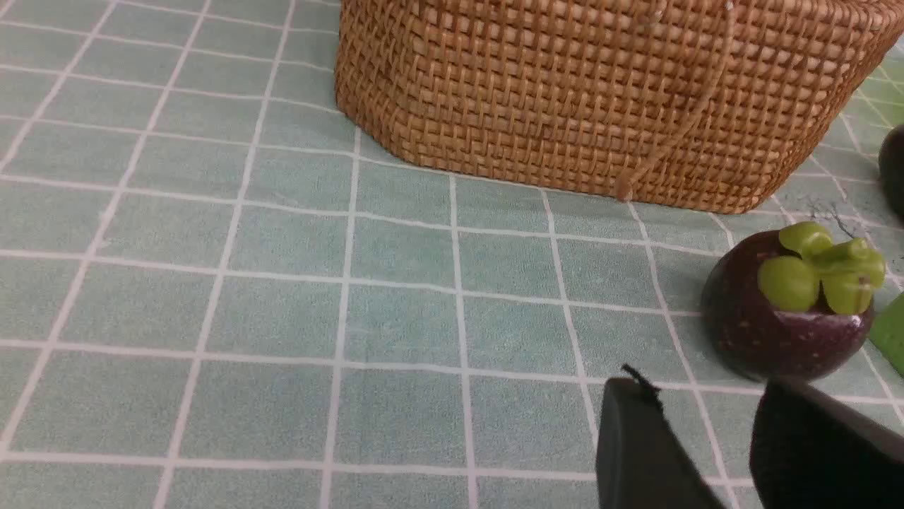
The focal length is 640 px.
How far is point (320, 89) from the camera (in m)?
0.36
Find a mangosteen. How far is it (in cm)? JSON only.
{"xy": [777, 332], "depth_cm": 24.8}
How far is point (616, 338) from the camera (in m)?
0.28
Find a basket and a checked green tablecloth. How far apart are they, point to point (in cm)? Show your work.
Basket: pixel (565, 107), depth ≈ 29.5 cm
Checked green tablecloth: pixel (282, 318), depth ≈ 24.6 cm
Offset in the image plane ≈ 15.0 cm
Depth offset = 29.5 - 24.6 = 4.9 cm
Straight-line distance = √(offset in the image plane² + depth offset²) = √(15.0² + 4.9²) = 15.8 cm
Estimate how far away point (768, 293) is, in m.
0.25
